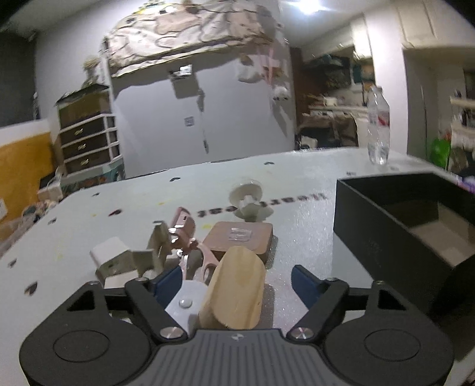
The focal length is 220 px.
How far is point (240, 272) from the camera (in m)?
0.172
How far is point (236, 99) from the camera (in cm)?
120.8
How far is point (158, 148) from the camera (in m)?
1.276
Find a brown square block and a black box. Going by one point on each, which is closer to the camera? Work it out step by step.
Brown square block: at (254, 236), depth: about 24.9 cm
Black box: at (416, 262), depth: about 11.9 cm
Comparison: 11.9 < 24.9
Closer to the camera: black box
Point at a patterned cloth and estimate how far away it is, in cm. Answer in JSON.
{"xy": [142, 40], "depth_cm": 91.9}
